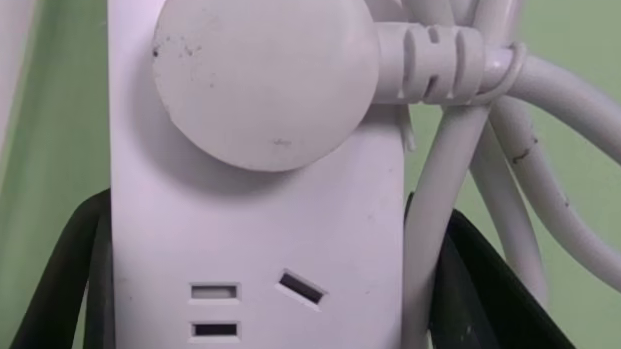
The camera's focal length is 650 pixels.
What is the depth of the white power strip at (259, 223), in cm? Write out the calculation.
True span ~ 5.1 cm
Endpoints: (113, 227), (401, 221)
Span in pixels = sqrt((401 - 113)**2 + (227 - 221)**2) = 288 px
Distance = focal length * true span / span in pixels = 650 * 5.1 / 288 = 11.5 cm
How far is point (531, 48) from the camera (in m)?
0.23
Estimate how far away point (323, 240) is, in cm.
11.4
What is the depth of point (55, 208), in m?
0.24
